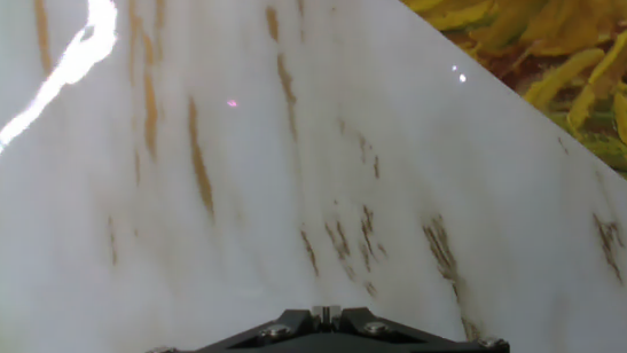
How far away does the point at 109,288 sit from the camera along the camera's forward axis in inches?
12.19

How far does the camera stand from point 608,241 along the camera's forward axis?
0.293 metres

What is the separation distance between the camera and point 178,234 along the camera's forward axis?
309 mm

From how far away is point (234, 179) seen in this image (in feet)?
1.013

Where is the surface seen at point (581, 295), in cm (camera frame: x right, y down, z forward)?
(15.4, 6.8, 29.3)

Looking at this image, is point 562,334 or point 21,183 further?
point 21,183

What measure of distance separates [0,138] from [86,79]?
62mm

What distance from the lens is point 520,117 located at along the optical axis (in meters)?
0.299

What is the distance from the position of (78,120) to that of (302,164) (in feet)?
0.447

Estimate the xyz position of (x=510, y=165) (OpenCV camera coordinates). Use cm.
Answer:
(11.5, -0.6, 29.8)

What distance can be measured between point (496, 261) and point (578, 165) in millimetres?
73

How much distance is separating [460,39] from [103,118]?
217 millimetres

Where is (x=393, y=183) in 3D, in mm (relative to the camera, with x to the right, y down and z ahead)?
(47, 4, 302)

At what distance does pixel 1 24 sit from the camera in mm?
323

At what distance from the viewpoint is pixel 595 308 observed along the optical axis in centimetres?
29.2

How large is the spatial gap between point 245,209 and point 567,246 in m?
0.188

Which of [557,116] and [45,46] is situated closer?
[557,116]

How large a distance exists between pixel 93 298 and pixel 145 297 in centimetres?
3.0

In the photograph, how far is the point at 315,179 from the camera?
0.305 meters

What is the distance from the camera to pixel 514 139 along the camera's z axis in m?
0.299

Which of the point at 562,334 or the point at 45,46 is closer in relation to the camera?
the point at 562,334
